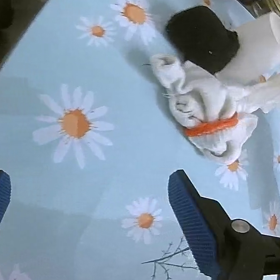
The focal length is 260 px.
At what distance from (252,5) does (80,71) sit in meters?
0.352

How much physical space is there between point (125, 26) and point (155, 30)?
0.122 feet

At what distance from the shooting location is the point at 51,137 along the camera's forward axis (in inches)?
7.40

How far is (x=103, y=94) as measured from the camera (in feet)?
0.704

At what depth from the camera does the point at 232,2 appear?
349 mm

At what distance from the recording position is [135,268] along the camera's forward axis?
0.691 ft

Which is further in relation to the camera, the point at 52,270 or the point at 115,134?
the point at 115,134

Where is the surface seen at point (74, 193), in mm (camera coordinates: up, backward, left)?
(-42, -192, 49)

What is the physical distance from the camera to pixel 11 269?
0.160 metres

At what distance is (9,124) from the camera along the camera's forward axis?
0.172 m

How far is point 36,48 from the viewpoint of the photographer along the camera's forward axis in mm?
187

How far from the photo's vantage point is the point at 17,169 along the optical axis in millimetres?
172

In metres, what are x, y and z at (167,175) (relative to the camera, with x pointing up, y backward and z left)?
(-0.033, -0.238, -0.026)

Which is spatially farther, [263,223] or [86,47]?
[263,223]

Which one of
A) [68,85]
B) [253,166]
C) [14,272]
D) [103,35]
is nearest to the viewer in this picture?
[14,272]

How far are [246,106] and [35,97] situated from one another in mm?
218

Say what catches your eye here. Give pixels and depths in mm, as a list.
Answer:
- tablecloth (48,184): 182 mm

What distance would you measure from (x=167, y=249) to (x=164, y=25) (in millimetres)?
231
